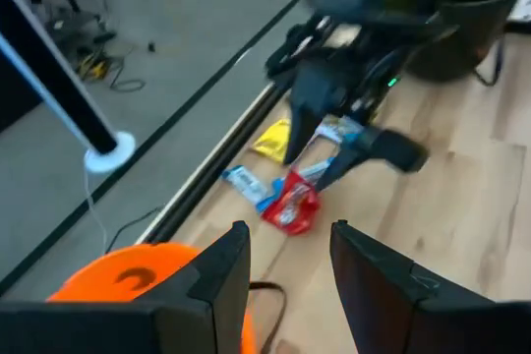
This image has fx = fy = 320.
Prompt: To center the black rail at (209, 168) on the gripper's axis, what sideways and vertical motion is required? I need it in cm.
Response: Left: 8.7cm, down: 8.6cm.

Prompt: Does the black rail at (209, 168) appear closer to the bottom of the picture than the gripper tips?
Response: No.

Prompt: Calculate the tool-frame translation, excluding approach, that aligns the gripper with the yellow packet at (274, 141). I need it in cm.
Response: Right: 0.7cm, down: 5.4cm.

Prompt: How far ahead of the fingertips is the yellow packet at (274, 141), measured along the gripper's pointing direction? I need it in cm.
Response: 37.8cm.

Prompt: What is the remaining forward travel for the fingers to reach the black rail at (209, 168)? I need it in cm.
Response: 34.1cm.

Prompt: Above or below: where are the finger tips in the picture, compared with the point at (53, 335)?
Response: Above.

